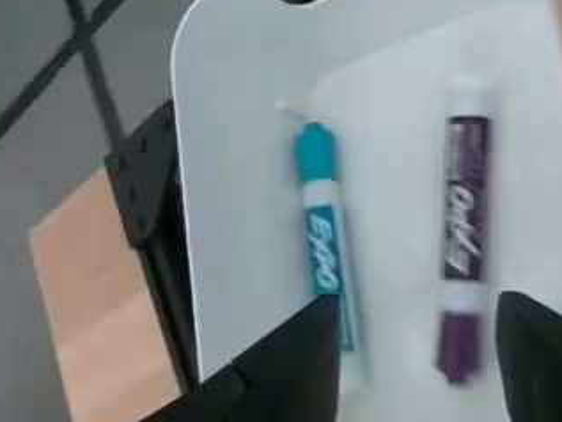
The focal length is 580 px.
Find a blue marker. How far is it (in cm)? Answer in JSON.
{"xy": [332, 279], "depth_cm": 25.7}
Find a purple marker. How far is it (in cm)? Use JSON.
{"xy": [470, 117], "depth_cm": 24.6}
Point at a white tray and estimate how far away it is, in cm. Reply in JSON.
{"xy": [359, 55], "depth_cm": 27.6}
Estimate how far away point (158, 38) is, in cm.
170.7
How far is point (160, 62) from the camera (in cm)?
169.0
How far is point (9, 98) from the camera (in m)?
2.105
